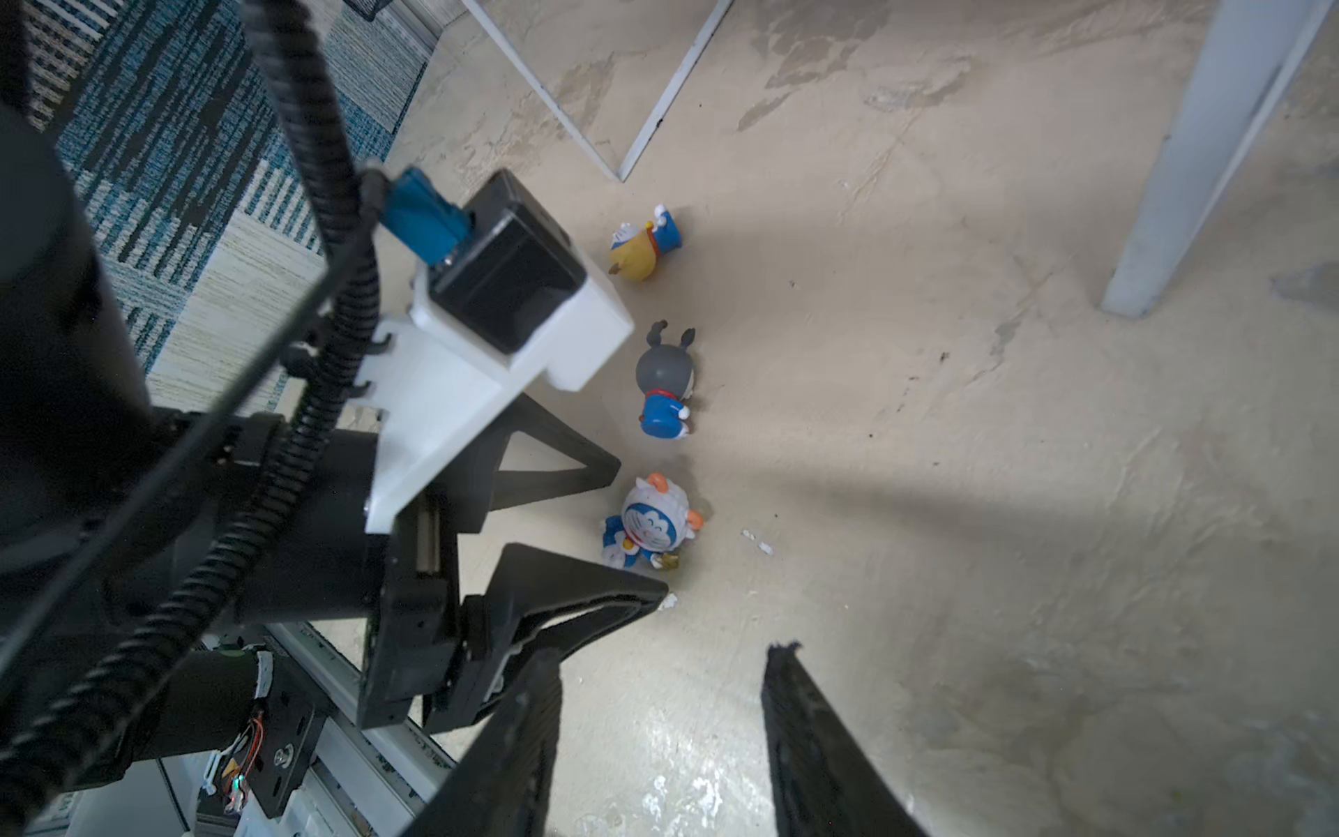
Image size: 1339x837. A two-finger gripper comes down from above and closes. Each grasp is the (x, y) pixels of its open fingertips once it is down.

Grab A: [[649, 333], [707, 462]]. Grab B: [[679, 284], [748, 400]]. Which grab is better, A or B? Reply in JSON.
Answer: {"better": "A", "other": "misses"}

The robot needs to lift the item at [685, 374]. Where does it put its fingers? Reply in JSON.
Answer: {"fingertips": [[667, 313], [720, 458]]}

